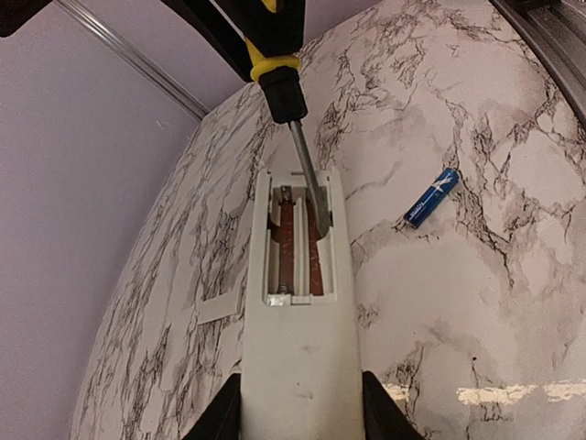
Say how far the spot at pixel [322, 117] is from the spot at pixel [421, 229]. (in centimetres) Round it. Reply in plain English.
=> Straight-line distance, the spot at pixel [322, 117] to the spot at pixel [421, 229]: 20 cm.
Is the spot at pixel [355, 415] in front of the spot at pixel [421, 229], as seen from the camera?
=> Yes
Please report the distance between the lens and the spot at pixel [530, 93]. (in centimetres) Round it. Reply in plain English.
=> The spot at pixel [530, 93] has a depth from the camera of 16 cm.
